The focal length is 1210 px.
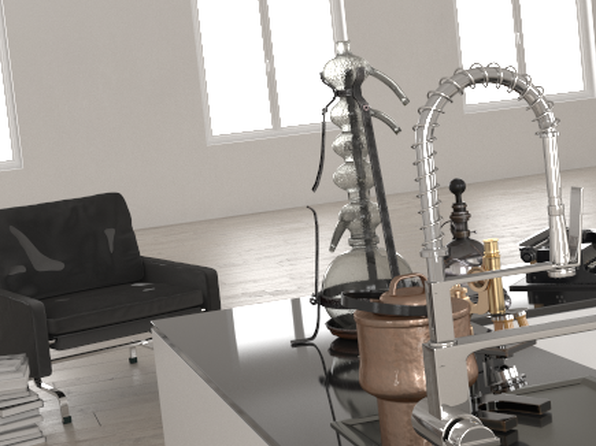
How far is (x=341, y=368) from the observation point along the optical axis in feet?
7.97

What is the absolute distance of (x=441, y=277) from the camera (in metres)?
1.38

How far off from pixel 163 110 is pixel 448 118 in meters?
3.41

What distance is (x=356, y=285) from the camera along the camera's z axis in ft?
8.57

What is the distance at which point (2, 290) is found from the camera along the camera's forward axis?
5.92m

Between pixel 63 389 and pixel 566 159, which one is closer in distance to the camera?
pixel 63 389

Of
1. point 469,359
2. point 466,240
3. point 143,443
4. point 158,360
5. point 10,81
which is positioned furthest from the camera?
point 10,81

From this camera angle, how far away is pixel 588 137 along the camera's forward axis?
1488 cm

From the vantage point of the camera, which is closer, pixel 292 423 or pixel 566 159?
pixel 292 423

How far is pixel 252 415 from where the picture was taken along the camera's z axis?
2160 millimetres

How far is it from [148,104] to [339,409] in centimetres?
1142

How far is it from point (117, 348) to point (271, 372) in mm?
3783

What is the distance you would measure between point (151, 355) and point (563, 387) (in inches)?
194

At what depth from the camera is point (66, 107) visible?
42.8ft

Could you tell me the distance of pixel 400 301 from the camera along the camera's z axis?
1755mm

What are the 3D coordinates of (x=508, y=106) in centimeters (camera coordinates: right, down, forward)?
(253, -142, 1472)

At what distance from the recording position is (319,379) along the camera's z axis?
2.36 m

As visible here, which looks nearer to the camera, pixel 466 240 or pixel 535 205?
pixel 466 240

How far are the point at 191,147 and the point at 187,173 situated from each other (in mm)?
295

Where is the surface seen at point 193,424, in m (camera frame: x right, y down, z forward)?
(-0.23, 0.45, 2.71)

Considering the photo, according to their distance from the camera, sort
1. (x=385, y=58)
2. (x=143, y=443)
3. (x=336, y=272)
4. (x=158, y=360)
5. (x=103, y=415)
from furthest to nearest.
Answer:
(x=385, y=58), (x=103, y=415), (x=143, y=443), (x=158, y=360), (x=336, y=272)

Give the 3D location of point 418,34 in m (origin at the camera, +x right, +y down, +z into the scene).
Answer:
(1.40, -2.20, 14.15)

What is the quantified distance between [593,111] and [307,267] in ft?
22.0
